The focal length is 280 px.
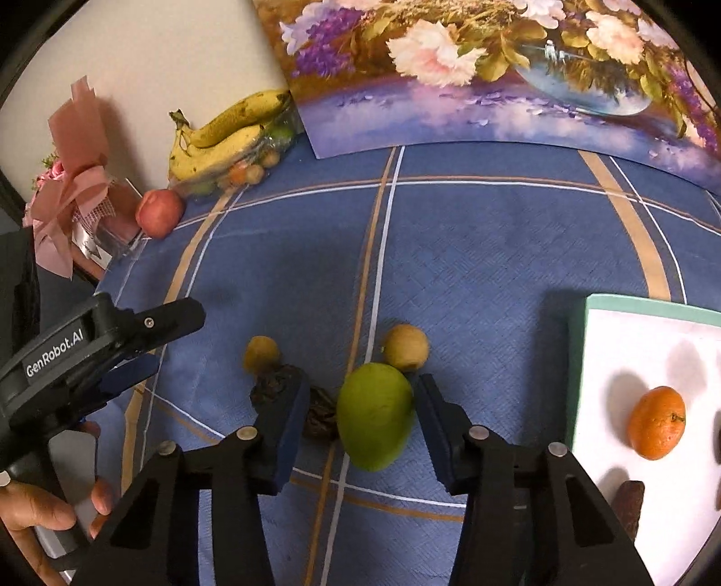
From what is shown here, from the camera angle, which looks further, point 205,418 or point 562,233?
point 205,418

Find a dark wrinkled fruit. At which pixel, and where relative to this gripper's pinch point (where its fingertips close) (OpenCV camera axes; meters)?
(322,414), offset (-0.020, 0.017, 0.003)

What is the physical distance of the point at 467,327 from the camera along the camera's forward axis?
144mm

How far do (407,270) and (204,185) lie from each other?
0.314 m

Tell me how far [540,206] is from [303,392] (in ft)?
0.649

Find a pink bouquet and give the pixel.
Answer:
(68,199)

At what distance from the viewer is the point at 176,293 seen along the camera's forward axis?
0.251 meters

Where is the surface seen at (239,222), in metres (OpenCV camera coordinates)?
(-0.127, -0.093, 0.265)

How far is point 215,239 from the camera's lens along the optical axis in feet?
0.877

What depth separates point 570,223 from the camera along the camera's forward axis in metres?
0.147

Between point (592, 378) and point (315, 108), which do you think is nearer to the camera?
point (592, 378)

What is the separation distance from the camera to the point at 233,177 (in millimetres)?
299

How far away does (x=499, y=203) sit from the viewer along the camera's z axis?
174 mm

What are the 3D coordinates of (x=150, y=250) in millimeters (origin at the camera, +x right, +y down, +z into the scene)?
(-328, -93, 338)

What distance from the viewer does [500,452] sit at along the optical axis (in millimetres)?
64

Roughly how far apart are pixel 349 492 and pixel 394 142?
0.295 m

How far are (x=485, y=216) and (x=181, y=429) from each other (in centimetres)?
28.2

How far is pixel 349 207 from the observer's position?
0.712 ft

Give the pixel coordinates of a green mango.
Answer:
(375, 415)

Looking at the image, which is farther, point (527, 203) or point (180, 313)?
point (527, 203)

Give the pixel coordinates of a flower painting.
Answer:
[496, 68]
